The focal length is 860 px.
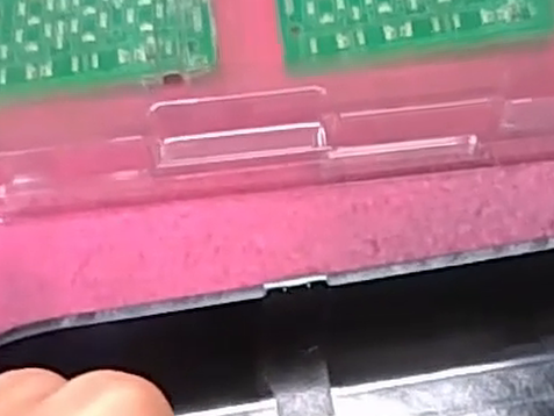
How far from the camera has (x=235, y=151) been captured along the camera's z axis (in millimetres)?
264

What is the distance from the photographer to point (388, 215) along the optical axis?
259 mm

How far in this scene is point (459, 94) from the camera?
270 millimetres

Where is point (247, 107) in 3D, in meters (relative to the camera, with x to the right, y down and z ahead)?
(-0.009, -0.032, 0.268)

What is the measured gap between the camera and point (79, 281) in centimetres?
25.0

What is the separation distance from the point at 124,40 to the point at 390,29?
87 millimetres

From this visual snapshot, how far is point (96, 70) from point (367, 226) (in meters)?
0.099

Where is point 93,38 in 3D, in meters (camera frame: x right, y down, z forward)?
(-0.060, -0.055, 0.275)

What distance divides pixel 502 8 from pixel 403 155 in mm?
60

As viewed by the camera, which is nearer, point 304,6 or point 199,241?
point 199,241

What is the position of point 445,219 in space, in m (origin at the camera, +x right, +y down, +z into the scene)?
(0.050, 0.003, 0.259)

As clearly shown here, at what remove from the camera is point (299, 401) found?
23.1 centimetres

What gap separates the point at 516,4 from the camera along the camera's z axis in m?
0.277

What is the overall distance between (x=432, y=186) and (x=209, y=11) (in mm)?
91

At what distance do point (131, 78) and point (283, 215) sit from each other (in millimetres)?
66

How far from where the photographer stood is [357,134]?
267 millimetres

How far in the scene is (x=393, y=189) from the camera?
0.262 metres

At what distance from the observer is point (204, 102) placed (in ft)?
0.870

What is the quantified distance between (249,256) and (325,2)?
0.303 ft

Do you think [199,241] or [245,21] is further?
[245,21]
